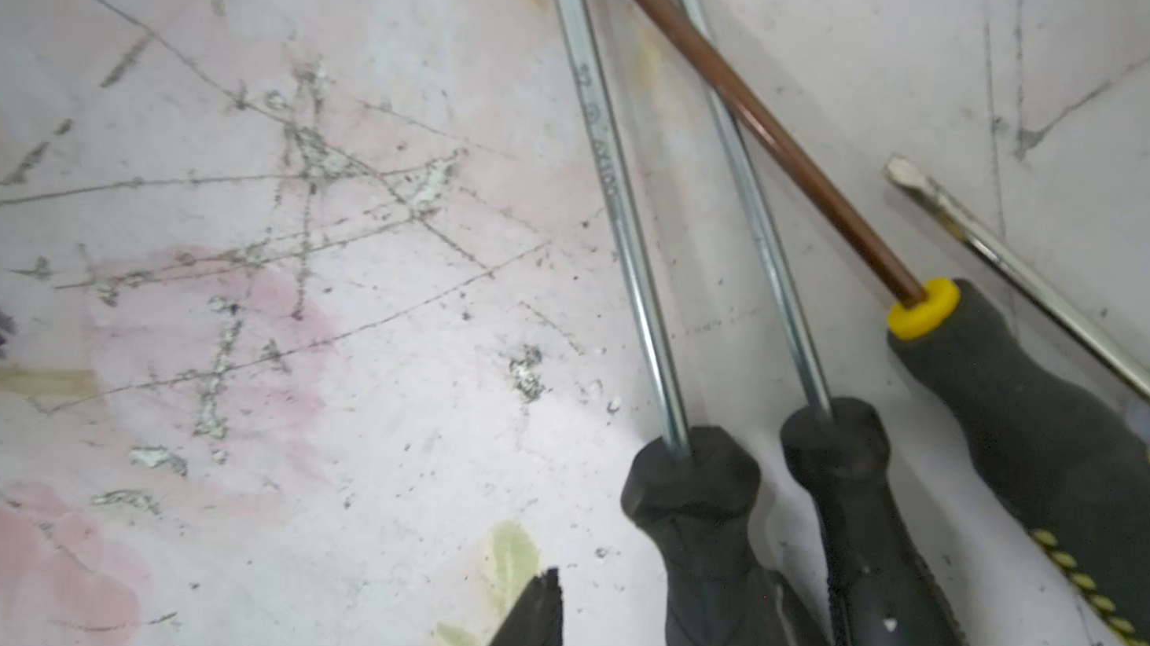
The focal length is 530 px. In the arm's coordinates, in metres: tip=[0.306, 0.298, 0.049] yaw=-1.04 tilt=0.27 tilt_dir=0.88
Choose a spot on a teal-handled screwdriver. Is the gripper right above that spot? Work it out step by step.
Teal-handled screwdriver: pixel (689, 485)
Going straight down, the gripper lands at: (659, 557)
Gap right in the picture ≈ 0.006 m
Gap up in the picture ≈ 0.016 m
Picture right, in the arm's axes = (cos(yaw), sin(yaw)) = (cos(-1.04), sin(-1.04)) = (0.506, -0.862)
Picture up, in the arm's axes = (-sin(yaw), cos(yaw)) = (0.862, 0.506)
Move = gap right × picture right + gap up × picture up = 0.006 × (0.506, -0.862) + 0.016 × (0.862, 0.506) = (0.017, 0.003) m
Goal = tip + move = (0.306, 0.298) + (0.017, 0.003) = (0.323, 0.301) m
Distance to move = √(0.017² + 0.003²) = 0.017 m
Lined up (within 0.02 m)? 0.017 < 0.02, so yes
